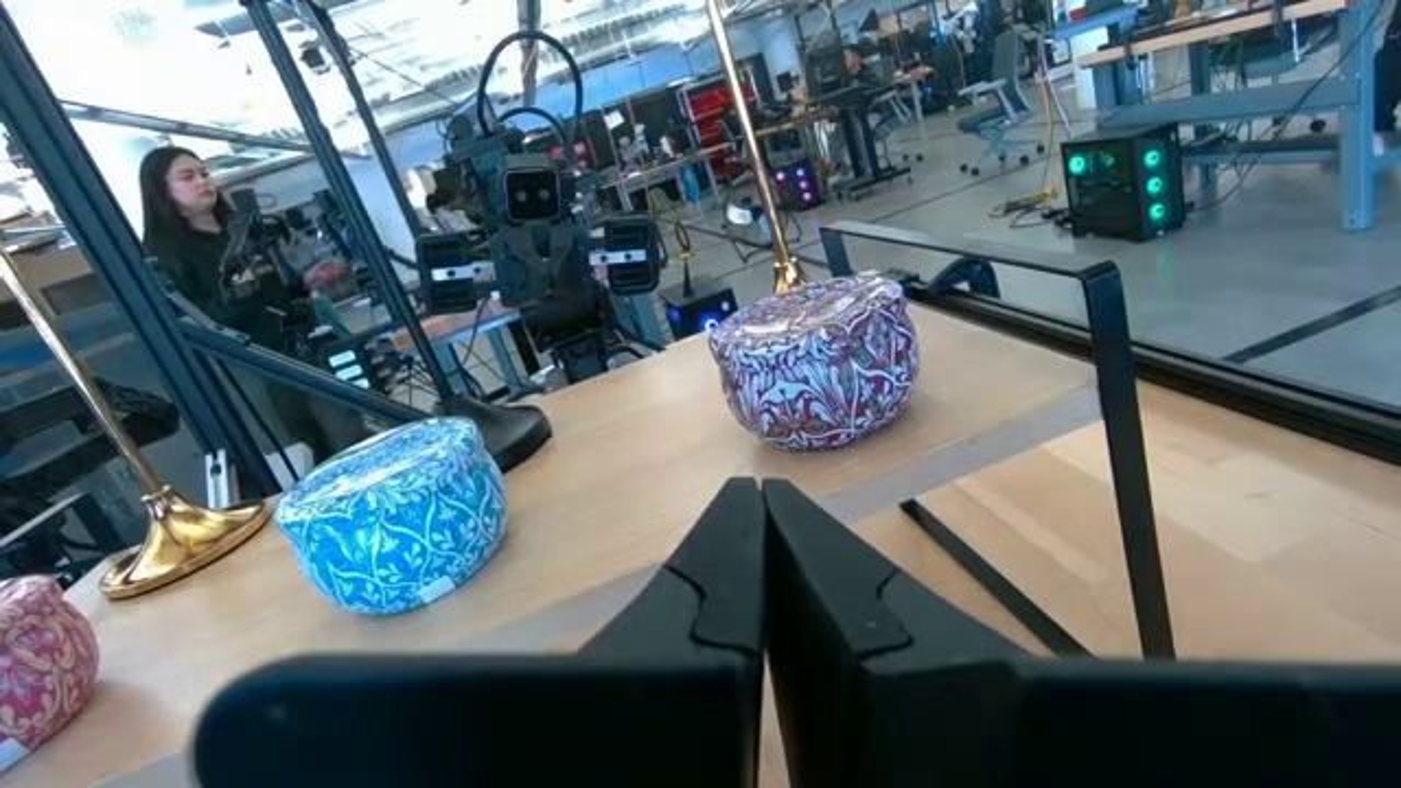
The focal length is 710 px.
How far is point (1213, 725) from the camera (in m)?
0.04
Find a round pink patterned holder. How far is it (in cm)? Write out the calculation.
Pixel: (815, 351)
Opposite edges: (724, 395), (915, 338)
Size in the image = sqrt((915 - 724)^2 + (395 - 338)^2) = 199 px
True size ≈ 5.9 cm
Depth = focal length * true size / size in the image = 710 * 5.9 / 199 = 21.1 cm
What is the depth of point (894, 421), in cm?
21.5
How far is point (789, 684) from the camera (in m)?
0.08
